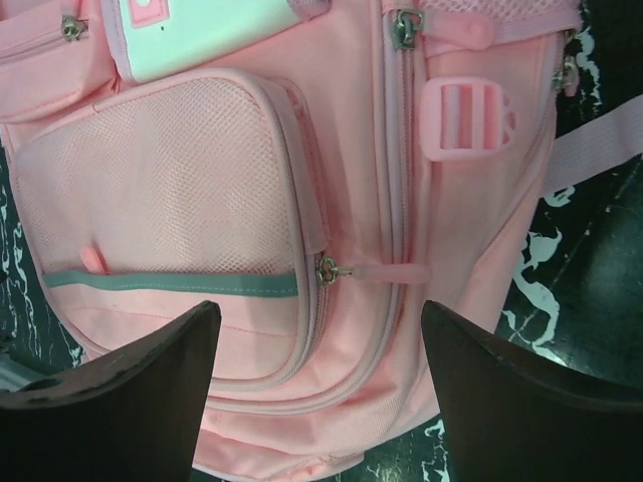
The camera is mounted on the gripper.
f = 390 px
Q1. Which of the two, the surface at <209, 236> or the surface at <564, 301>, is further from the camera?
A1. The surface at <564, 301>

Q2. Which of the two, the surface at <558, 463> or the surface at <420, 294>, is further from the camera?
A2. The surface at <420, 294>

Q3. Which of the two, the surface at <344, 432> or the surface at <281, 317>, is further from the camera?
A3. The surface at <344, 432>

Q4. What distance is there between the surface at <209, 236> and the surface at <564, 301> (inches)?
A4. 7.4 inches

